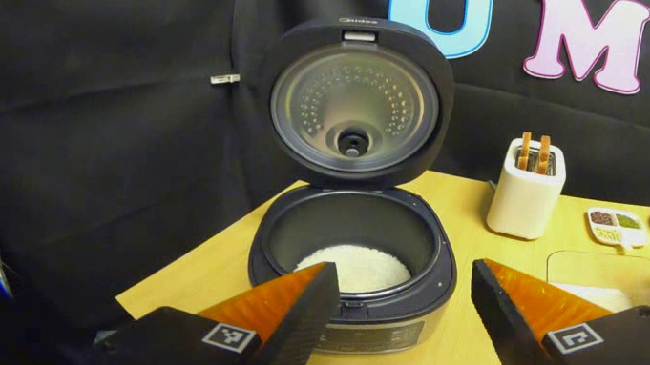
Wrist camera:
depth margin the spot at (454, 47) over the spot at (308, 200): 9.0 in
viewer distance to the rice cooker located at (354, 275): 16.3 in
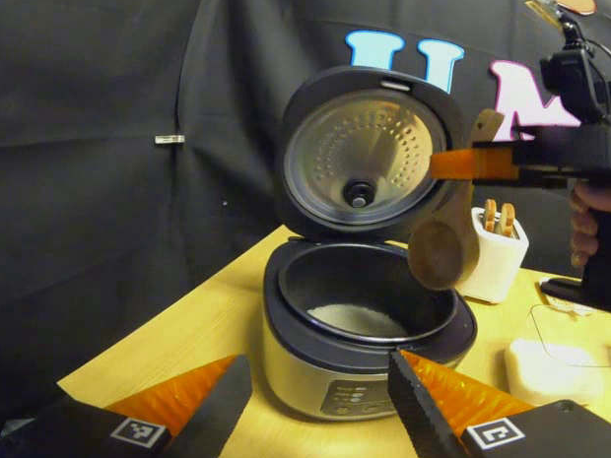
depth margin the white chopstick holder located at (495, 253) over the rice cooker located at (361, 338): 10.3 in
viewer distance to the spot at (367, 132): 13.5 in
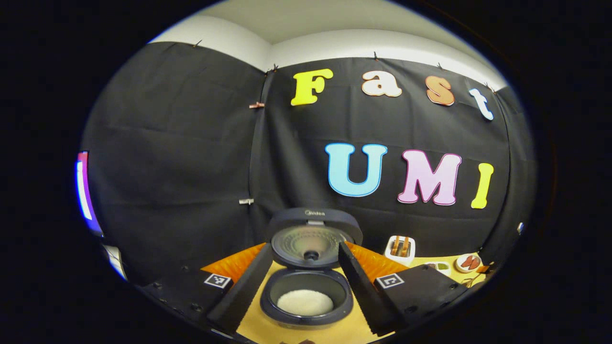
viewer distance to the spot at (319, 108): 33.3 in
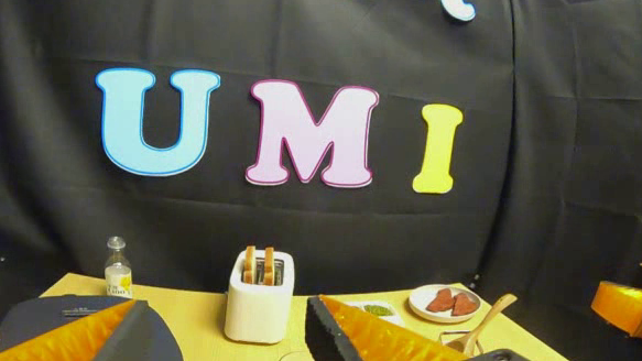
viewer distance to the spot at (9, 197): 26.3 in
